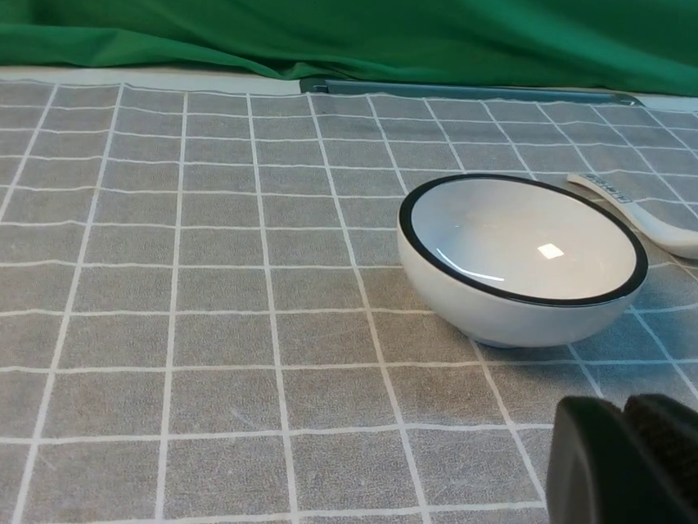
[request] what is distance of the spot at pixel 256,346 to the camera
(in inches)
[reply] 13.3 inches.
[request] What's the z-distance of the spot at pixel 608,291 from the camera? (in inches)
[reply] 13.1 inches.
[request] nearer the camera? the spot at pixel 385,375 or the spot at pixel 499,138
[reply] The spot at pixel 385,375.
[request] Depth reading at the spot at pixel 257,375? (in inches)
[reply] 12.8 inches.
[request] Distance between the spot at pixel 257,375 and the spot at pixel 499,138 please
(in inches)
[reply] 12.0 inches.
[request] What's the range from the camera to the spot at pixel 522,417? (in inches)
[reply] 12.7 inches.
[request] Compute the depth of the spot at pixel 119,87 in camera coordinates. (in inches)
[reply] 22.0 inches.
